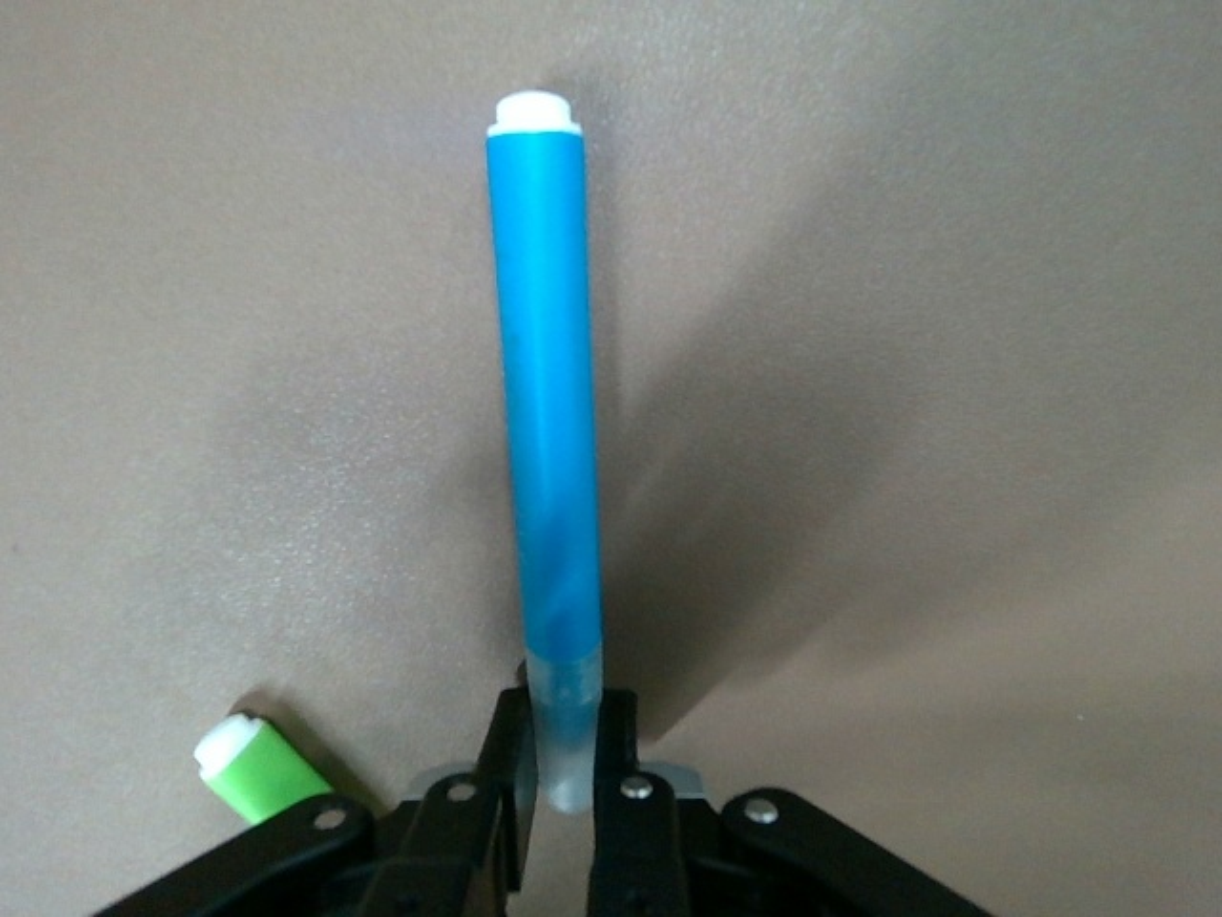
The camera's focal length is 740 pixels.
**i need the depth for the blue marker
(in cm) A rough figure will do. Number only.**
12

